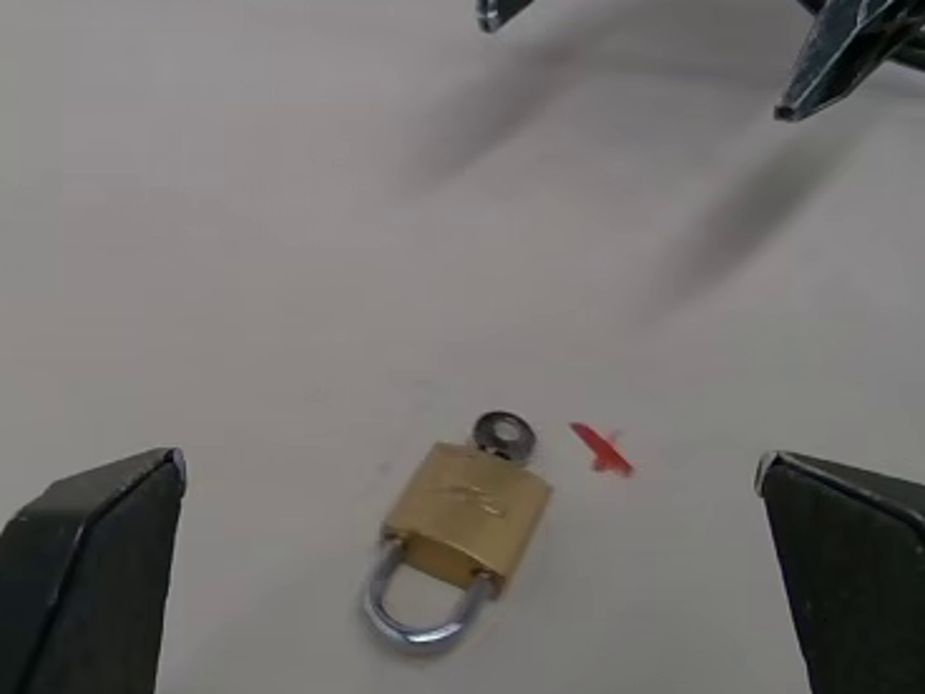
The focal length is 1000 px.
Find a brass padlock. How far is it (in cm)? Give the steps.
Pixel: (461, 526)
Edges: (403, 496), (516, 567)
Size in the image = sqrt((516 - 403)^2 + (567 - 496)^2) = 133 px
True size: about 2.3 cm
Depth = focal length * true size / size in the image = 1000 * 2.3 / 133 = 17.3 cm
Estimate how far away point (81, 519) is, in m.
0.08
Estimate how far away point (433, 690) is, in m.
0.15
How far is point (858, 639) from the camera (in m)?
0.08
